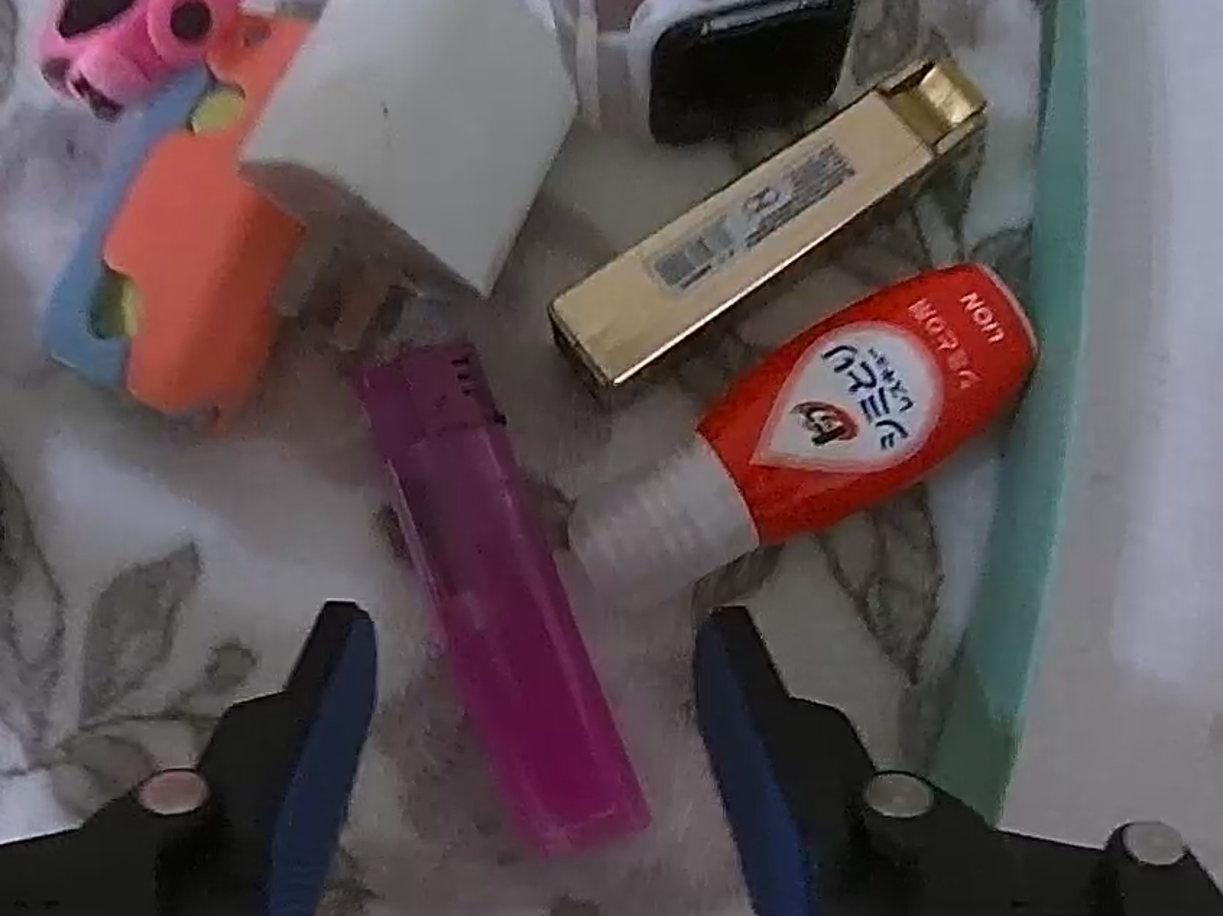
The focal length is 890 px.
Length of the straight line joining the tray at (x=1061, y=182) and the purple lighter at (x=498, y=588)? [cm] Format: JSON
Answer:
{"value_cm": 11.2}
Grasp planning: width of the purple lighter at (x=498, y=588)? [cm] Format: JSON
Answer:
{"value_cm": 1.9}
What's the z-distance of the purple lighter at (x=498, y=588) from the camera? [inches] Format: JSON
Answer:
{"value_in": 5.0}
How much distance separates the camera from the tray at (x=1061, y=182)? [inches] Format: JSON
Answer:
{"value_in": 4.9}
